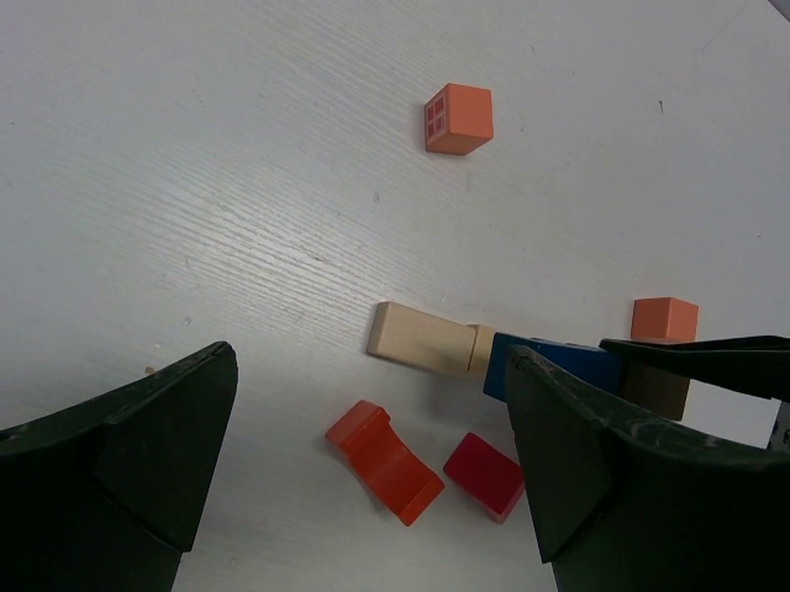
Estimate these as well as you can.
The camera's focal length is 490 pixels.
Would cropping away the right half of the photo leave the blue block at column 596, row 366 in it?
No
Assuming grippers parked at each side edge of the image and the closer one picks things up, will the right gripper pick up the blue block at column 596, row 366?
Yes
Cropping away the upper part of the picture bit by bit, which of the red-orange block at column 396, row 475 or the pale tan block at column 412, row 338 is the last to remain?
The red-orange block
